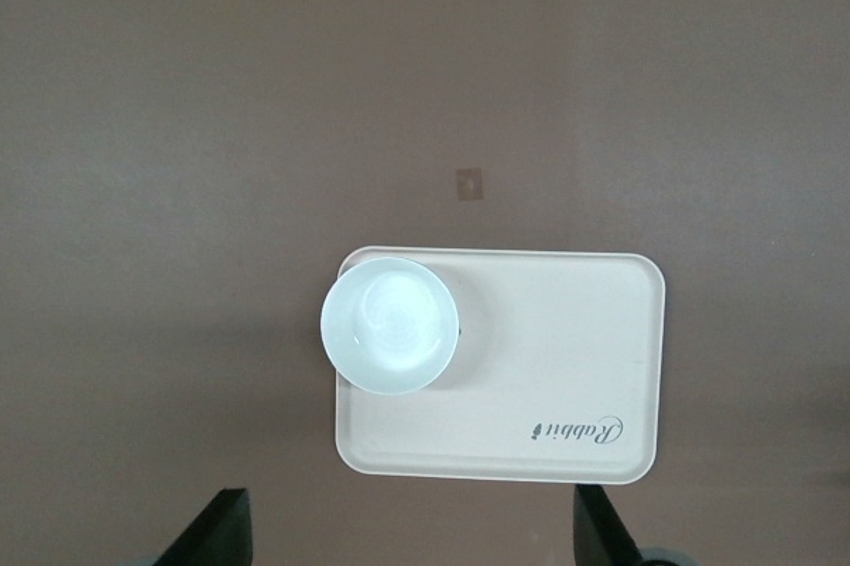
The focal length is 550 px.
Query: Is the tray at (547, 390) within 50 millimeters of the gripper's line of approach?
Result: No
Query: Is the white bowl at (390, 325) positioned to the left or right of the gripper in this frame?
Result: left
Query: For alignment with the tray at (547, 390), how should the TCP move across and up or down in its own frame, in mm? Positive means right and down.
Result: (103, 65)
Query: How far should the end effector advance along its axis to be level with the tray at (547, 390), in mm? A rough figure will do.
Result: 354
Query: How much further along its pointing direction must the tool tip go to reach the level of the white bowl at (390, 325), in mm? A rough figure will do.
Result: 345
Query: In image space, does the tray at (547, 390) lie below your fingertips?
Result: No
